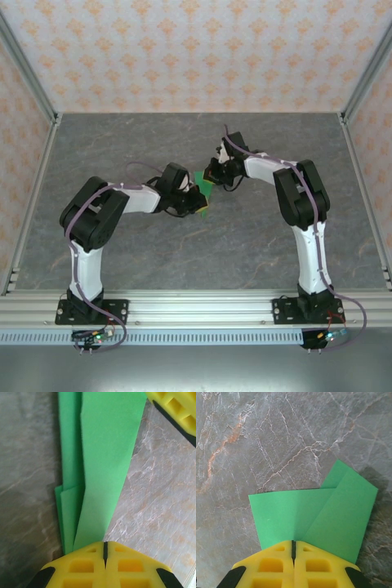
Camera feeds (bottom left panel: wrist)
Point column 153, row 569 sits 2.4 inches from the camera.
The distance from the camera to the paper at column 101, row 462 is 2.9 inches.
The picture puts point column 175, row 458 at a depth of 5.7 inches.
Of point column 102, row 480 and point column 194, row 510, the one farther from the camera is point column 194, row 510.
